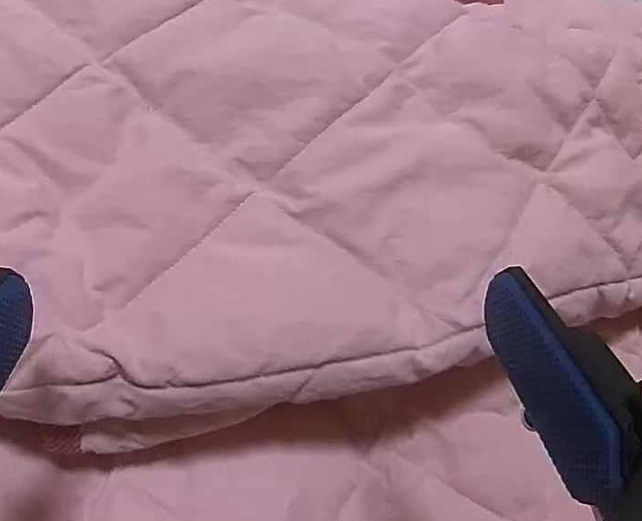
Input: How far does the camera sit from the point at [198, 451]? (in inches) Digits only.
Output: 6.8
Input: How far does the camera sit from the point at [562, 382]? (in inches) Digits only.
Output: 3.5
Input: How far does the camera sit from the point at [607, 36]? (in inches) Digits only.
Output: 10.2
Input: How far does the camera sit from the point at [569, 201]? (in inches) Digits only.
Output: 7.9
Input: How far does the camera sit from the point at [608, 424]? (in inches) Digits only.
Output: 3.0
Input: How far does the camera sit from the point at [34, 291]? (in inches) Digits only.
Output: 5.4
Input: Given 13 inches, is the point at [159, 29] nearer the camera than that? Answer yes or no.
Output: Yes
Input: Report the point-to-point distance between the point at [34, 291] and the point at [608, 424]. (in inches) Digits only.
Output: 5.3
